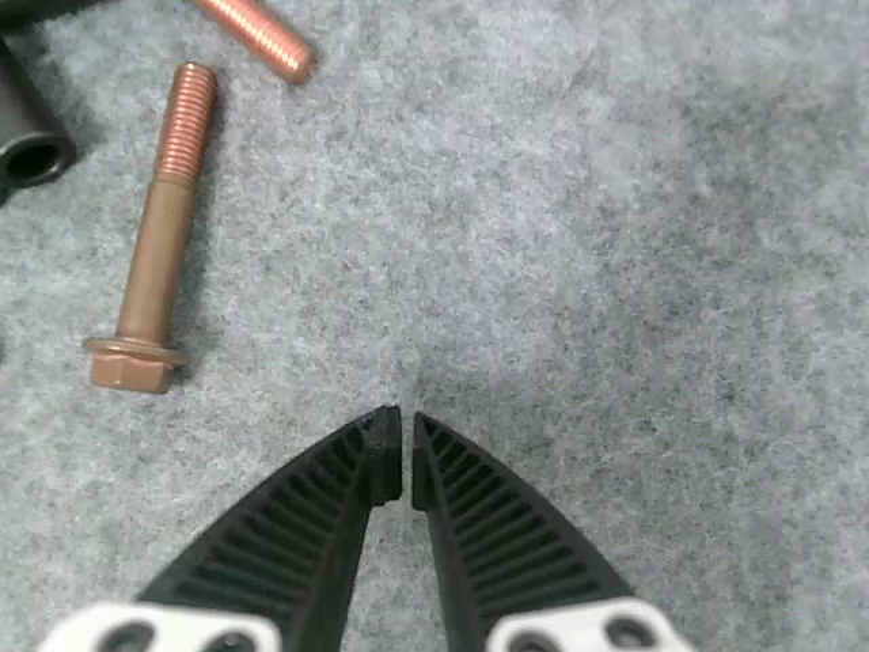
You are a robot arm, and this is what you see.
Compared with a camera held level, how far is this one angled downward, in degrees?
approx. 84°
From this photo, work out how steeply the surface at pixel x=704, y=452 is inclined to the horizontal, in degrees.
approx. 0°
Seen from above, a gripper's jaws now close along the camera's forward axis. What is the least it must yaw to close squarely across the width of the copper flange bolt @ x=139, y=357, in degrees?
approx. 87°
